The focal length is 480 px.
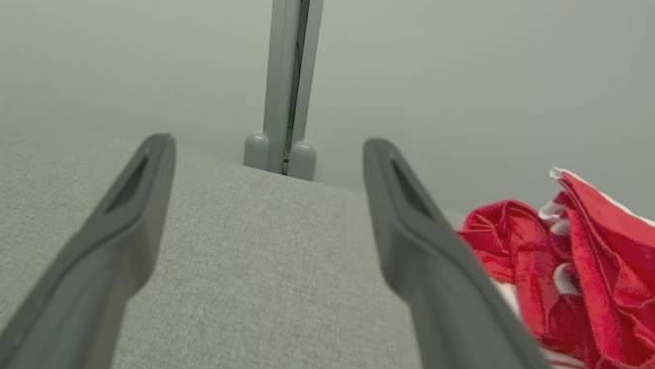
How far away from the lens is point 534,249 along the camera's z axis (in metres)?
0.343

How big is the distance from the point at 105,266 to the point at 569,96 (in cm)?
63.8

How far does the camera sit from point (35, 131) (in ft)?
1.424

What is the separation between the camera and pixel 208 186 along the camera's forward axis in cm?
39.8

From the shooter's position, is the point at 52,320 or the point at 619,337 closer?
the point at 52,320

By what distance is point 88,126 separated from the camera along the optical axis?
773 millimetres

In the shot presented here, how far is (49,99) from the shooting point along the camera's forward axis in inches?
30.01

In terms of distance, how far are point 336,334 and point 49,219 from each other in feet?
0.689

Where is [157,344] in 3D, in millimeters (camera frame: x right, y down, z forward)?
(-91, 85, 261)

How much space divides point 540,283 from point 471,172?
387 millimetres

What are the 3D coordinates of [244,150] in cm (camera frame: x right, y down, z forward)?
(-12.9, -5.4, 74.0)

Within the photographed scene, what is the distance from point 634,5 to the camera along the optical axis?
539mm

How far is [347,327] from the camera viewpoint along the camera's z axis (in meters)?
0.297

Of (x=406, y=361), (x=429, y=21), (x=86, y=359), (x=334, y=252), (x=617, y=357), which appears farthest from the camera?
(x=429, y=21)

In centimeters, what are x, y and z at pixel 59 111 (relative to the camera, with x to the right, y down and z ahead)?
(-45.9, -12.3, 77.3)

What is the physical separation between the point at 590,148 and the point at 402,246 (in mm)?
641

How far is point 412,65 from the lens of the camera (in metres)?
0.623

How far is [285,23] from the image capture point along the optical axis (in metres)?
0.623

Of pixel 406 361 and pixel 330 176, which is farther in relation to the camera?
pixel 330 176

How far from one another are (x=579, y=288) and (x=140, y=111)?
64.3 cm

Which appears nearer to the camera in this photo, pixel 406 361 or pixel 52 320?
pixel 52 320

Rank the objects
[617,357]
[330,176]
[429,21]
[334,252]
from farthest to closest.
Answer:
[330,176], [429,21], [334,252], [617,357]

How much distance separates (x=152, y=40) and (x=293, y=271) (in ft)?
1.610
